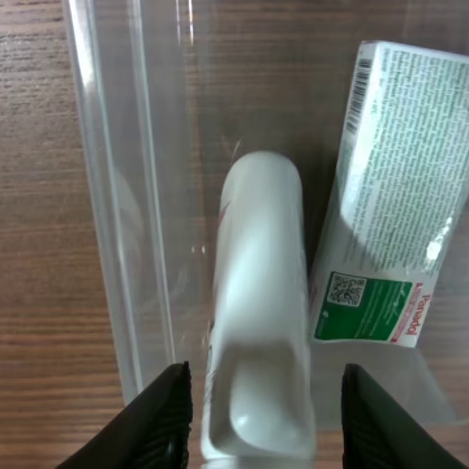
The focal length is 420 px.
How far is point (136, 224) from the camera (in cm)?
19.2
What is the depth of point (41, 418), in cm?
23.7
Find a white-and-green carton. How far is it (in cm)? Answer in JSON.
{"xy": [429, 95], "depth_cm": 14.0}
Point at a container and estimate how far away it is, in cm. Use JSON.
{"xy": [214, 77], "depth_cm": 16.9}
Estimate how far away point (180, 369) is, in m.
0.088
